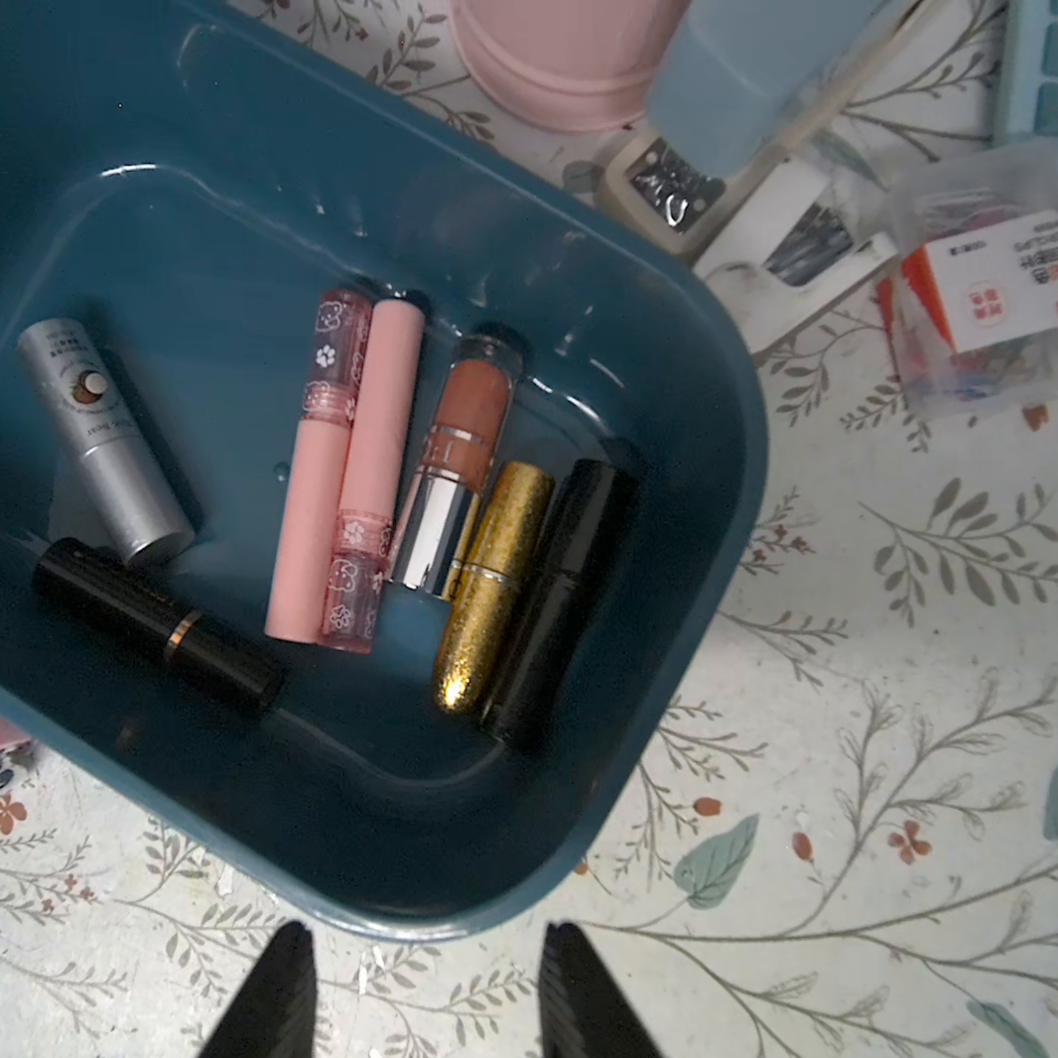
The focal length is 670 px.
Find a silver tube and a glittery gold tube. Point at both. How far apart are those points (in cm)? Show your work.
Silver tube: pixel (101, 445), depth ≈ 20.2 cm
Glittery gold tube: pixel (492, 589), depth ≈ 20.1 cm
Difference in the image plane ≈ 12.5 cm
Depth difference = 20.2 - 20.1 = 0.1 cm
Straight-line distance = sqrt(difference in the image plane^2 + depth difference^2) = sqrt(12.5^2 + 0.1^2) = 12.5 cm
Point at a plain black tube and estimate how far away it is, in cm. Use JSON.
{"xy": [561, 598], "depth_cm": 19.9}
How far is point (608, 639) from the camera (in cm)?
20.0
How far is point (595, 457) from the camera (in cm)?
21.8
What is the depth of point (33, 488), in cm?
22.3
